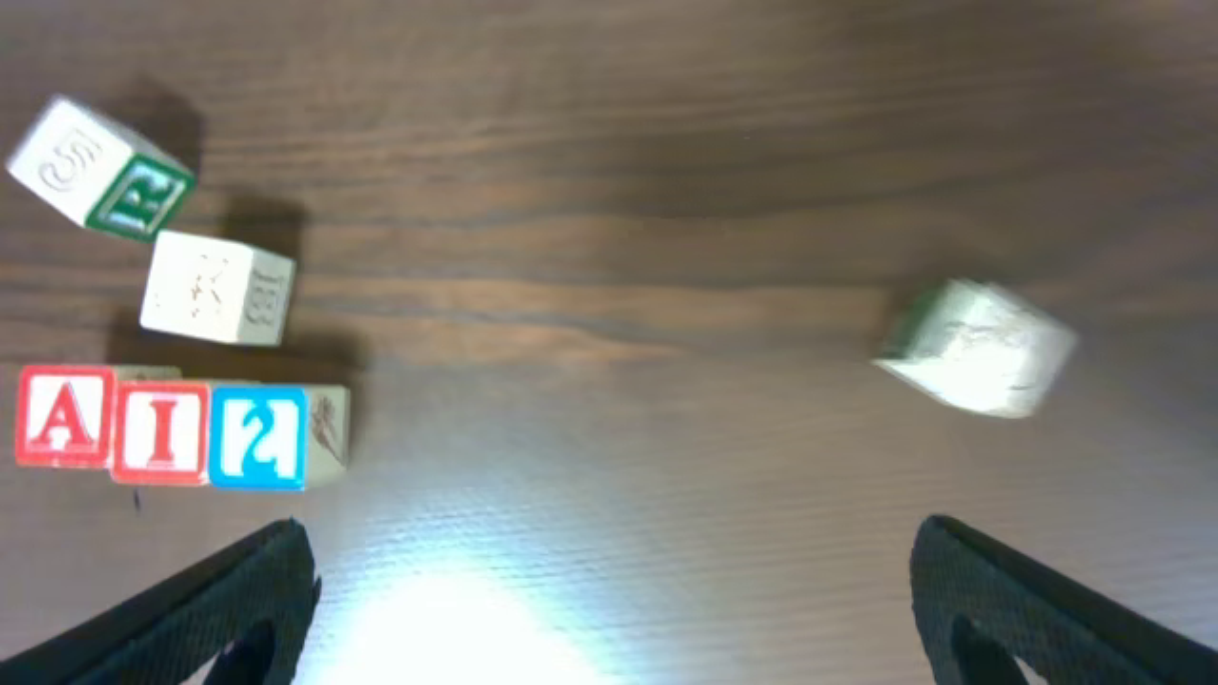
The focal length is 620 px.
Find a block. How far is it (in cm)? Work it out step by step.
Pixel: (217, 292)
Opposite edges: (208, 340), (227, 241)
Apparent span = √((227 - 208)² + (340 - 241)²) = 101 px
Real span ≈ 3.0 cm
Depth = focal length × real span / apparent span = 620 × 3.0 / 101 = 18.4 cm
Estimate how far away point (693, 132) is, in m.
0.214
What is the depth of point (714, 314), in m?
0.211
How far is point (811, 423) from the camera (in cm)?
20.8
